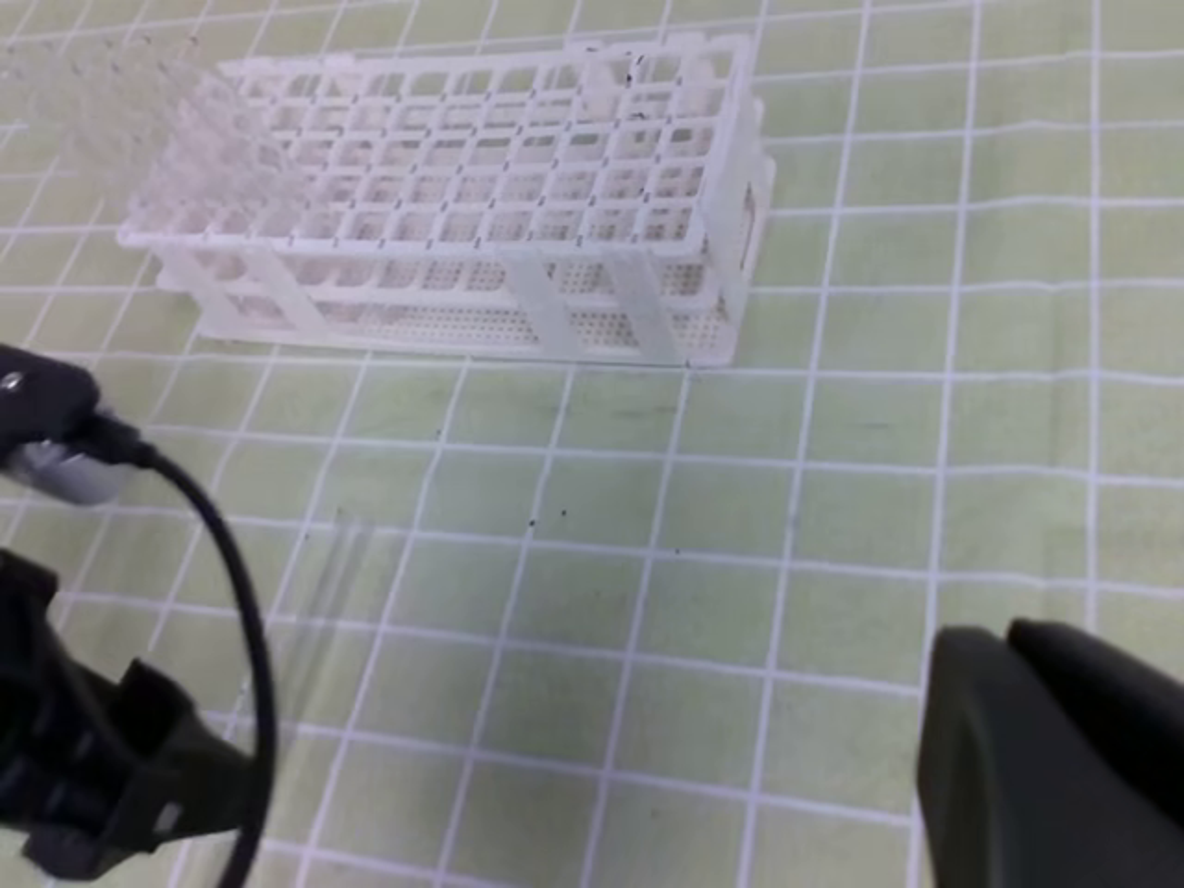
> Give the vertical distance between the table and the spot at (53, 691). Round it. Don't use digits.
thirteen centimetres
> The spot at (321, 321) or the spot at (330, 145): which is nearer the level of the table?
the spot at (321, 321)
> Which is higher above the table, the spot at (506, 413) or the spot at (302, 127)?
the spot at (302, 127)
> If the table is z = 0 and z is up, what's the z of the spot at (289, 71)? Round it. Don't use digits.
six centimetres
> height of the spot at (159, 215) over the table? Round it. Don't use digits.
seven centimetres
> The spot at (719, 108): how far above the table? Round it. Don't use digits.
seven centimetres
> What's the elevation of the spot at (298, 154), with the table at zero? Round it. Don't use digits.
six centimetres
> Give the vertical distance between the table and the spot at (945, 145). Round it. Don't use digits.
zero centimetres
